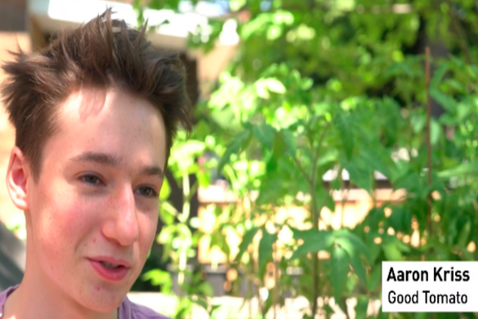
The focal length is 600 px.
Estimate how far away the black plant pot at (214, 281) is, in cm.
526.6
